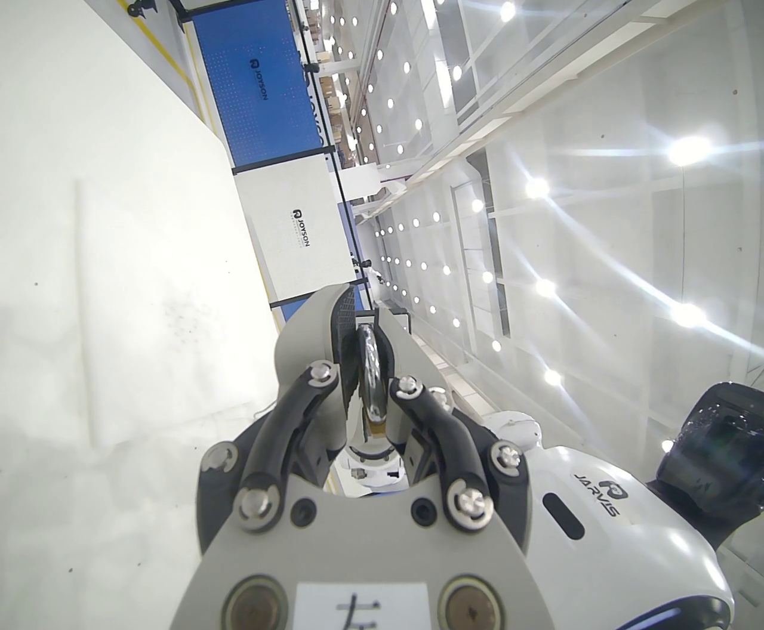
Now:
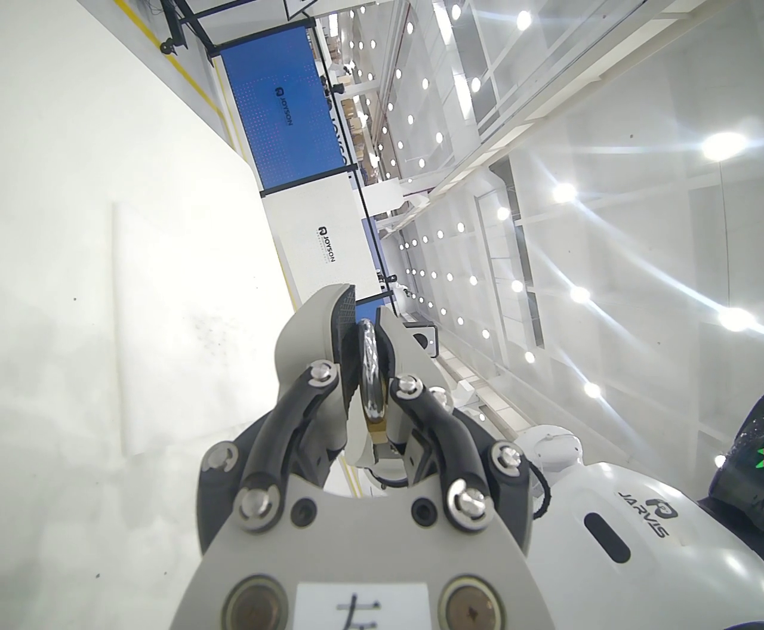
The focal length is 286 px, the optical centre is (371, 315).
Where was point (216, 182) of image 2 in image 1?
[187, 159]
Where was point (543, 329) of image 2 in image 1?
[510, 319]
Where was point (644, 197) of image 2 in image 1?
[610, 196]
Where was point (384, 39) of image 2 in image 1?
[367, 17]
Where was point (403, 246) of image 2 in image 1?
[379, 232]
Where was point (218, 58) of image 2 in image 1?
[190, 24]
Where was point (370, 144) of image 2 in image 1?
[349, 126]
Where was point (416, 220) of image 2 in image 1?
[392, 207]
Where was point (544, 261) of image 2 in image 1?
[515, 254]
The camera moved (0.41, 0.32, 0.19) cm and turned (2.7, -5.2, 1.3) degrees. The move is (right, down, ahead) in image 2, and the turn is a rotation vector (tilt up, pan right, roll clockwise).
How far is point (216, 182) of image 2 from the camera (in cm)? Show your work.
Same point in image 1: (187, 159)
Lens distortion: too large to triangulate
Depth: about 44.5 cm
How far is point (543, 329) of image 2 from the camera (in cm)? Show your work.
Same point in image 1: (510, 319)
Lens distortion: small
Corrected for the turn = (510, 319) rotated by (-2.7, 5.2, -1.3) degrees = (544, 329)
Disparity in x = 544 - 543 = 1 px, too small to triangulate
Depth: about 486.8 cm
